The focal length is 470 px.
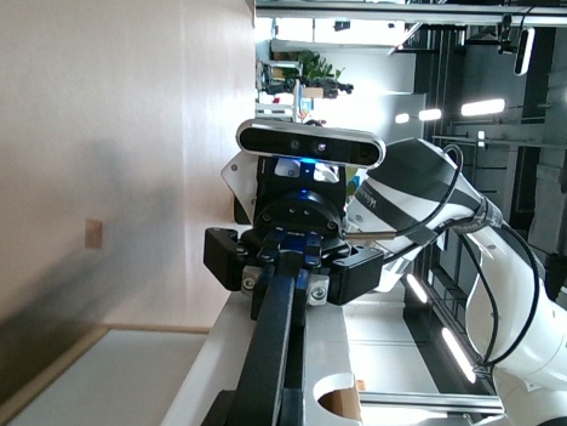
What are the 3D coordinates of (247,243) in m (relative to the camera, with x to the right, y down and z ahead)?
(-0.022, 0.019, 0.284)

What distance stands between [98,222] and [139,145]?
122 millimetres

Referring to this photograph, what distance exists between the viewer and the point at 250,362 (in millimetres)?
150

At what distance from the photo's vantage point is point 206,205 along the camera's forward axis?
2.633 ft

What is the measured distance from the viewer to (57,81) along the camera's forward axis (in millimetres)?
323

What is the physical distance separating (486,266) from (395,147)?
0.645ft

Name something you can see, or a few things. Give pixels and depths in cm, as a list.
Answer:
- handle (273, 330): 17.0 cm

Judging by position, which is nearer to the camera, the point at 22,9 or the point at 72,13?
the point at 22,9

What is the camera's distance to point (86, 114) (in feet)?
1.198

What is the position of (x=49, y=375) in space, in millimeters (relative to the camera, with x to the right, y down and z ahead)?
(-152, 105, 298)

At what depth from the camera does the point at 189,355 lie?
33.8 centimetres

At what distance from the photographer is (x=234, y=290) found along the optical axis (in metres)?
0.273

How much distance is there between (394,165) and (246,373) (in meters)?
0.385

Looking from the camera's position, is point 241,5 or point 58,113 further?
point 241,5

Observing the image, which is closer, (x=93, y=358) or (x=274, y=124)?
(x=274, y=124)

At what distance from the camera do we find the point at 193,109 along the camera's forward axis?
701 mm

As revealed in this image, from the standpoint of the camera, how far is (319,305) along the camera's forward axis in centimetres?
26.5

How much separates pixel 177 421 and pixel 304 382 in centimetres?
5.7
